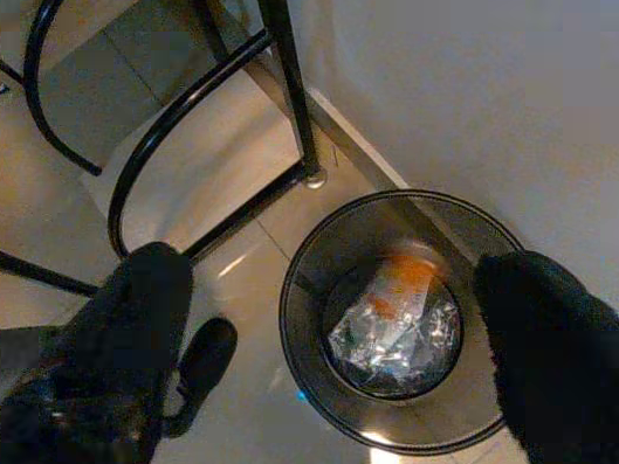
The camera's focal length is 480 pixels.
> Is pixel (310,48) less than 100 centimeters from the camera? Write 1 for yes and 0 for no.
1
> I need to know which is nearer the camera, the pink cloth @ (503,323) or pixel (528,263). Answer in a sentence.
I can't find the pink cloth in this picture.
